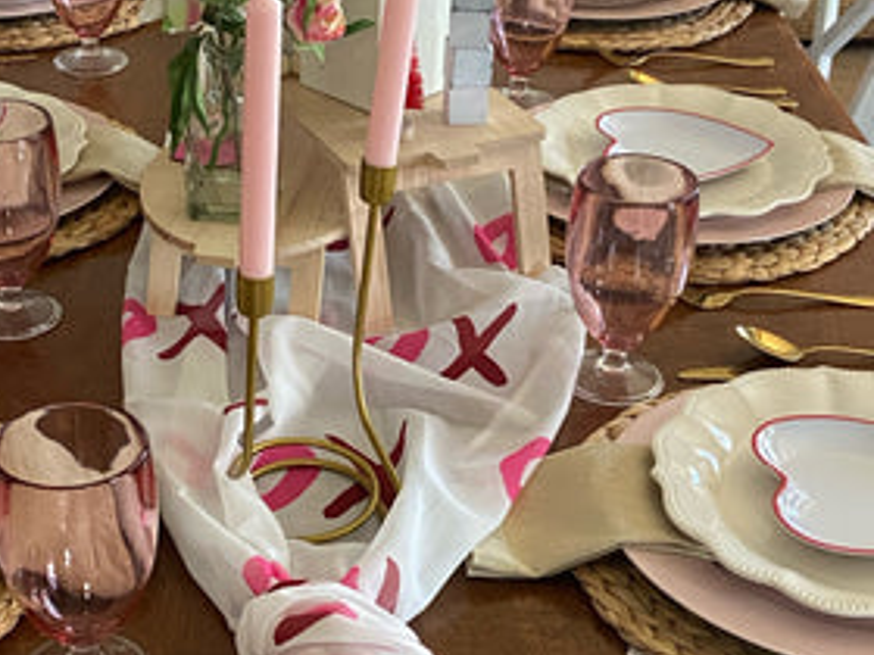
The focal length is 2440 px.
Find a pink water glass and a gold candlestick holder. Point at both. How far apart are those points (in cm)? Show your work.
Pink water glass: at (76, 550), depth ≈ 147.0 cm
Gold candlestick holder: at (319, 444), depth ≈ 174.0 cm
Difference in the image plane ≈ 15.9 cm
Depth difference = 174.0 − 147.0 = 27.0 cm
Straight-line distance = √(difference in the image plane² + depth difference²) = √(15.9² + 27.0²) = 31.3 cm
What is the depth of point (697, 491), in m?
1.656
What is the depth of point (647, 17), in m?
2.448
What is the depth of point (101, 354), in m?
1.864
